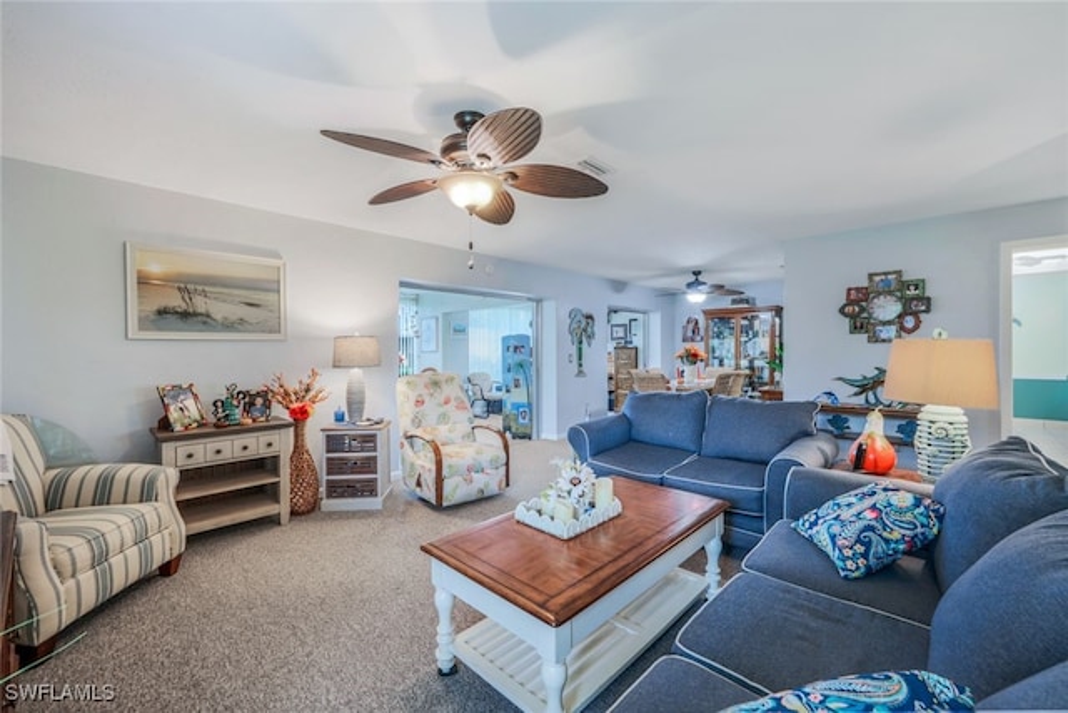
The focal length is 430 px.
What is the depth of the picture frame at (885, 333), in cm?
390.4
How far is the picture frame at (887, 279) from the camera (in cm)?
388.3
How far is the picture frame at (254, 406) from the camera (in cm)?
310.0
